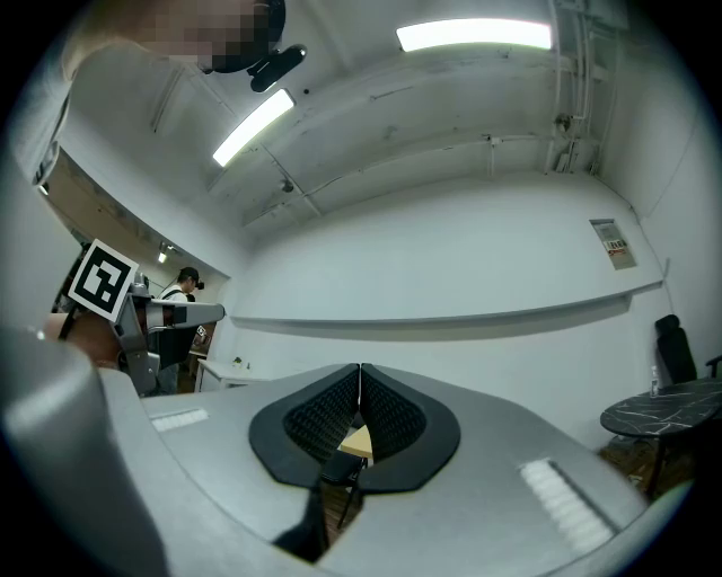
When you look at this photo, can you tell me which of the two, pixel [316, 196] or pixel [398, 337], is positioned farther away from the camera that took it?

Pixel [316, 196]

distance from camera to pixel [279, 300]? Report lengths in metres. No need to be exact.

Roughly 1.9 m

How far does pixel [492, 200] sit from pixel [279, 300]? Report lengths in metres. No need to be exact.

Roughly 2.6 m

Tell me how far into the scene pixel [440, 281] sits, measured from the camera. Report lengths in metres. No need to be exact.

Roughly 1.2 m

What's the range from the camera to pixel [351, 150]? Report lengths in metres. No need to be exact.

Roughly 1.7 m

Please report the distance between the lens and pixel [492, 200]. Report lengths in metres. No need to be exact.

Roughly 1.3 m

